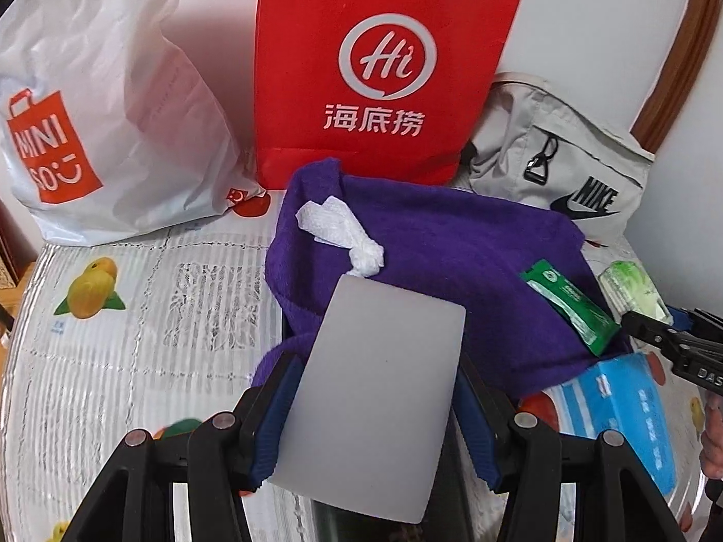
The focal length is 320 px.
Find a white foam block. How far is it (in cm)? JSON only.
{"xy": [363, 435], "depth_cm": 9.0}
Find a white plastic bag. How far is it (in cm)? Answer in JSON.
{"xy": [117, 145], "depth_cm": 14.6}
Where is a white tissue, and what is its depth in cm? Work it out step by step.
Pixel: (331, 221)
Edges: (308, 201), (379, 270)
Apparent size = sqrt((379 - 308)^2 + (270 - 201)^2) = 99 px
Physical size: about 8.9 cm
Depth = focal length * physical size / apparent size = 320 * 8.9 / 99 = 28.8 cm
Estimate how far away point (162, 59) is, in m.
0.141
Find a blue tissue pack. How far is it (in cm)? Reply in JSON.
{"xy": [614, 396], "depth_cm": 19.0}
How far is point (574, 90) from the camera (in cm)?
39.0
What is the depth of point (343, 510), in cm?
11.8
